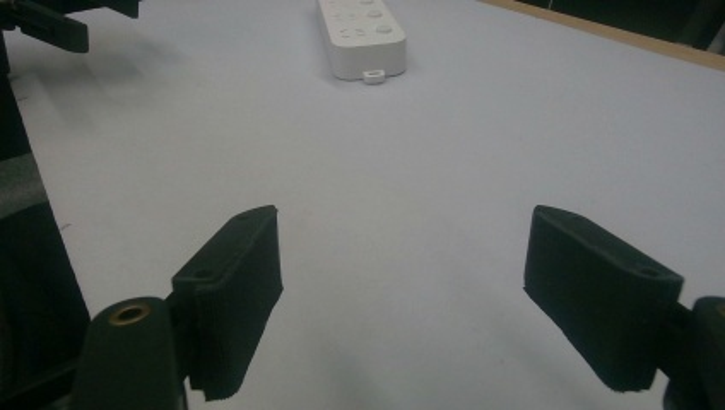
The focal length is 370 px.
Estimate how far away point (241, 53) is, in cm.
37.8
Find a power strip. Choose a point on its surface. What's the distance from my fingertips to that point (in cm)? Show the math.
Where the fingertips would meet: at (391, 226), depth ≈ 11.2 cm
Power strip: at (359, 33), depth ≈ 33.2 cm
Ahead = object depth - fingertip depth = 33.2 - 11.2 = 22.0 cm
Right of the fingertips ≈ -1.1 cm
Down from the fingertips ≈ -16.0 cm
Straight-line distance = √(ahead² + right² + down²) = √(22.0² + (-1.1)² + (-16.0)²) = 27.2 cm
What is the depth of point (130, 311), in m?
0.064
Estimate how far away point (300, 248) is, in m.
0.199
